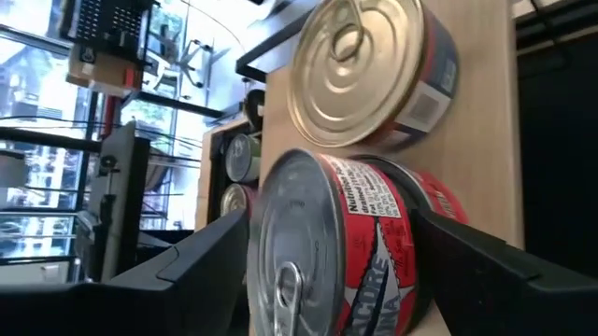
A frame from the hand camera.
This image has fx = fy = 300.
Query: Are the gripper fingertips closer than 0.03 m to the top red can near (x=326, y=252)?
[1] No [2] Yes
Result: [2] Yes
